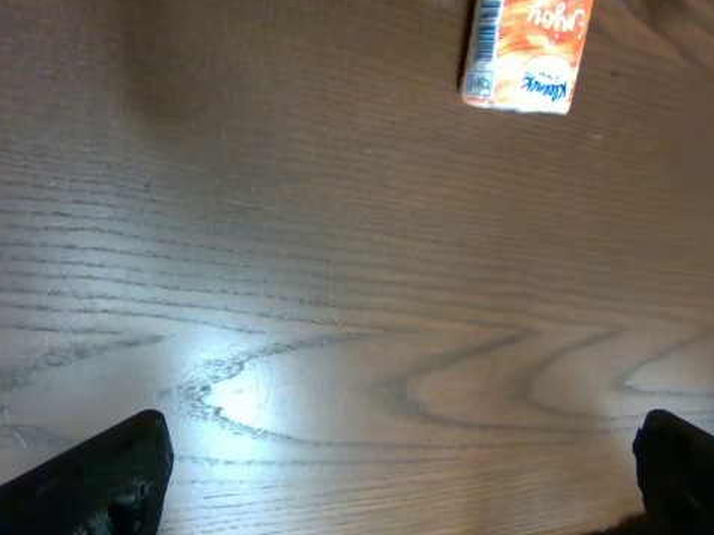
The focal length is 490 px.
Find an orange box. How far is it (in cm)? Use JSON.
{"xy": [530, 27], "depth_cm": 22.0}
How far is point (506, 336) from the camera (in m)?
0.322
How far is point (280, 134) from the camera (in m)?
0.224
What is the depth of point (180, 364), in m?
0.239
